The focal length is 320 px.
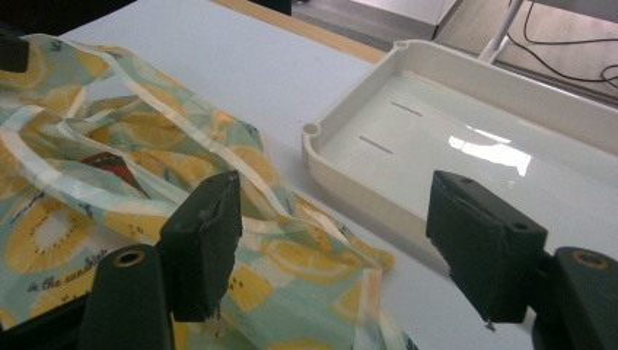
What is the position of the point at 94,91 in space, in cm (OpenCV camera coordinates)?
(-23.7, -9.2, 34.8)

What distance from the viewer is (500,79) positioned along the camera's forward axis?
314 mm

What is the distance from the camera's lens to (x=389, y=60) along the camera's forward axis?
0.330 meters

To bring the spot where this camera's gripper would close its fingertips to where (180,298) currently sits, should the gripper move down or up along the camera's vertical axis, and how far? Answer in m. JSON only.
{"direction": "down", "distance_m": 0.022}

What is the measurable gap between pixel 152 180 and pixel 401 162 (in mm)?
204

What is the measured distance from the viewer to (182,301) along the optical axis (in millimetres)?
73

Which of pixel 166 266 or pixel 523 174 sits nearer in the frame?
pixel 166 266

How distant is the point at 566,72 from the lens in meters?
1.407

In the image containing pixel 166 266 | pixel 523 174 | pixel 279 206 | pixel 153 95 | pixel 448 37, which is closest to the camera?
pixel 166 266

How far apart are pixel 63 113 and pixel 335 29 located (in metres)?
1.621

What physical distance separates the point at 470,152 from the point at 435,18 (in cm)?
147.5

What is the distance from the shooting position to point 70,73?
21.4cm

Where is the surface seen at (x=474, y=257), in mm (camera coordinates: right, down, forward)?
(40, 20, 76)

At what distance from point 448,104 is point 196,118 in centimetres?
25.5

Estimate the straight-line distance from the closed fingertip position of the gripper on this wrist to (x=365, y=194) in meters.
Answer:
0.126

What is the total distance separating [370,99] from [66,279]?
0.944 ft

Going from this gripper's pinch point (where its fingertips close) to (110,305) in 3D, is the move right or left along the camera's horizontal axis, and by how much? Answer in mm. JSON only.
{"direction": "left", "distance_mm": 44}

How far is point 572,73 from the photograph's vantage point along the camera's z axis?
1.398m

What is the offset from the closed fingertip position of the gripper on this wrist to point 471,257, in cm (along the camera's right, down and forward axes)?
(3.1, 1.4, -3.5)

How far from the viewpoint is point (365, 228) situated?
0.248m

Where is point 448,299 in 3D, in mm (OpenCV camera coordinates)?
(97, 87, 218)

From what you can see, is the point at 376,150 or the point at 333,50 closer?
the point at 376,150

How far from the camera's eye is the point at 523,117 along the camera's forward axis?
12.63 inches

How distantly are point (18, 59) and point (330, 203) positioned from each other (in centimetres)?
23.1

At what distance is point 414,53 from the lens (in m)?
0.347

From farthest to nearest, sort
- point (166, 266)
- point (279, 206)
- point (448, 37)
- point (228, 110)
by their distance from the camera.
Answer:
point (448, 37), point (228, 110), point (279, 206), point (166, 266)
